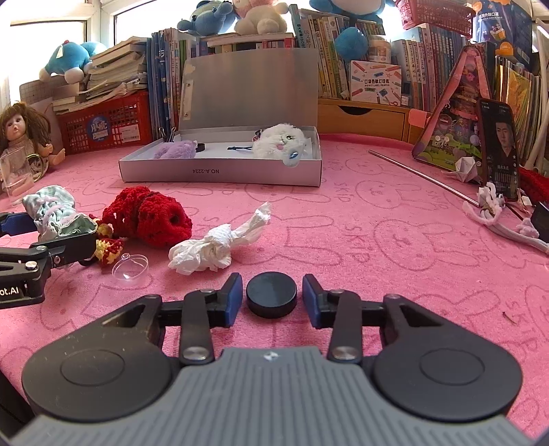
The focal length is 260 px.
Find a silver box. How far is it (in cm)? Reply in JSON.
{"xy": [237, 93], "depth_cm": 50.6}
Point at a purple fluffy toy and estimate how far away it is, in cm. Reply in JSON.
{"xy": [182, 149], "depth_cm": 36.8}
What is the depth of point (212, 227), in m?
0.234
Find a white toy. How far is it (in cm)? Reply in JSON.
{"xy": [264, 19], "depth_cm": 46.1}
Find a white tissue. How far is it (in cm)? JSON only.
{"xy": [189, 256], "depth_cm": 16.7}
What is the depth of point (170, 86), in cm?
52.2
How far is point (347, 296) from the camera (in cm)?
9.2
